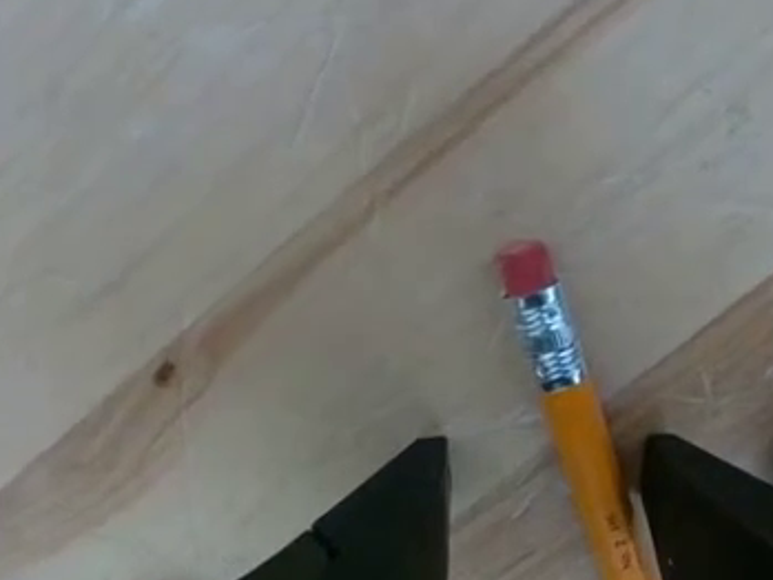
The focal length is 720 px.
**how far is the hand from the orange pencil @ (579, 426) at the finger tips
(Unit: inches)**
About 0.9 inches.

